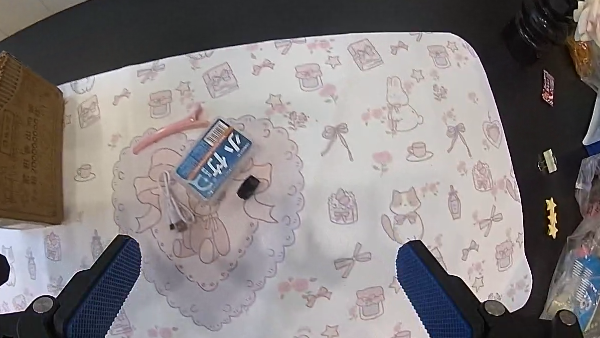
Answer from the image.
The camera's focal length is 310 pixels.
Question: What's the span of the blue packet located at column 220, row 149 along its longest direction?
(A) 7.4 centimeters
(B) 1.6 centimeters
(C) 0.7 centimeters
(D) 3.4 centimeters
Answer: (A) 7.4 centimeters

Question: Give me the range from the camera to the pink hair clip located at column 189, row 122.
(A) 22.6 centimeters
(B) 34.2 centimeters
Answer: (B) 34.2 centimeters

